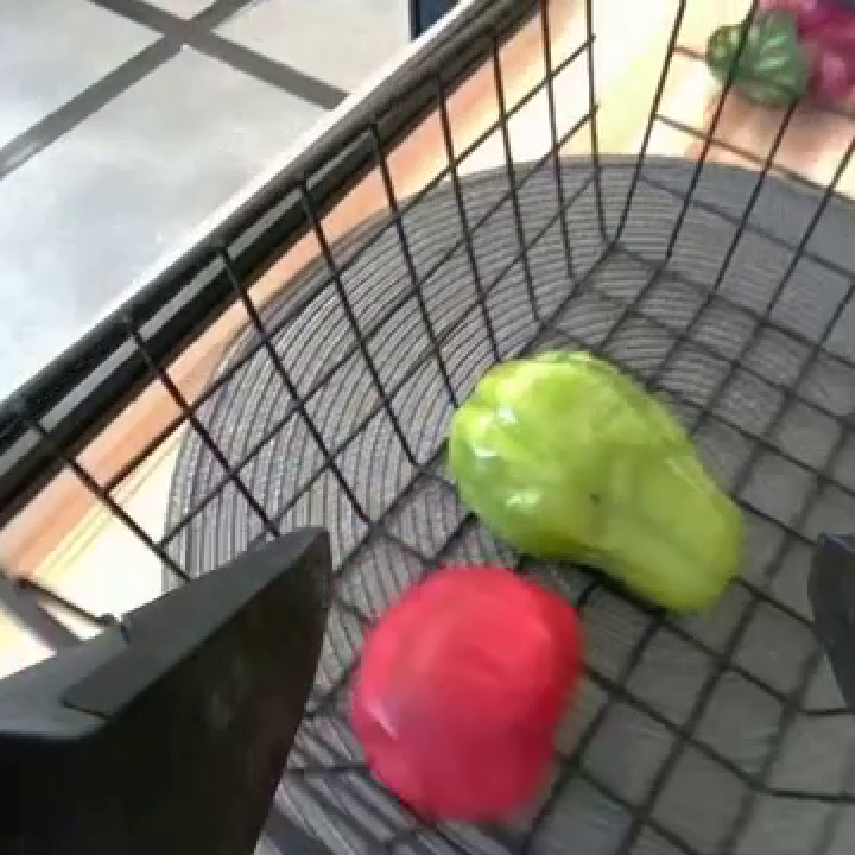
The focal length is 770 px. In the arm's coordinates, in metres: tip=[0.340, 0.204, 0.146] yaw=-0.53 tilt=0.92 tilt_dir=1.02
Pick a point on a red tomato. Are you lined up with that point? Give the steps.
Red tomato: pixel (464, 680)
Spot straight below the gripper: (549, 731)
Gap right in the image ≈ -0.022 m
Gap up in the image ≈ 0.009 m
Image right, in the arm's axes = (cos(yaw), sin(yaw)) = (cos(-0.53), sin(-0.53)) = (0.863, -0.506)
Image up, in the arm's axes = (-sin(yaw), cos(yaw)) = (0.506, 0.863)
Move = gap right × image right + gap up × image up = -0.022 × (0.863, -0.506) + 0.009 × (0.506, 0.863) = (-0.014, 0.019) m
New position = tip + move = (0.340, 0.204) + (-0.014, 0.019) = (0.326, 0.223) m
Length of the move = √((-0.014)² + 0.019²) = 0.024 m
Lined up (within 0.02 m)? 0.024 ≥ 0.02, so no
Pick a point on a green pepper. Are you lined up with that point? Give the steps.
Green pepper: pixel (599, 483)
Spot straight below the gripper: (549, 731)
Gap right in the image ≈ 0.016 m
Gap up in the image ≈ 0.070 m
Image right, in the arm's axes = (cos(yaw), sin(yaw)) = (cos(-0.53), sin(-0.53)) = (0.863, -0.506)
Image up, in the arm's axes = (-sin(yaw), cos(yaw)) = (0.506, 0.863)
Move = gap right × image right + gap up × image up = 0.016 × (0.863, -0.506) + 0.070 × (0.506, 0.863) = (0.049, 0.052) m
New position = tip + move = (0.340, 0.204) + (0.049, 0.052) = (0.389, 0.256) m
Length of the move = √(0.049² + 0.052²) = 0.071 m
Lined up (within 0.02 m)? 0.071 ≥ 0.02, so no
